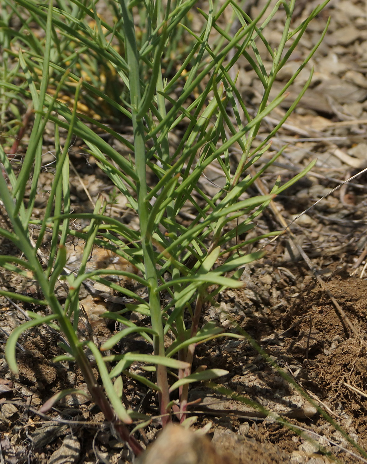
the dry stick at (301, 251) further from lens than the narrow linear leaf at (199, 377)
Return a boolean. true
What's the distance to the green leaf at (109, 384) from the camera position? About 23.8 centimeters.
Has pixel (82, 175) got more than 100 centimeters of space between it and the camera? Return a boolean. false
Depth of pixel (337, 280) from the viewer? It's roughly 38.9 centimeters from the lens.
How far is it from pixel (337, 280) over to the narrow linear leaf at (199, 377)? 15.0 centimeters
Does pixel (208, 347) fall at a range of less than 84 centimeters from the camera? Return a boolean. true
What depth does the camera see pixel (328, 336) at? 35.9 centimeters, roughly.
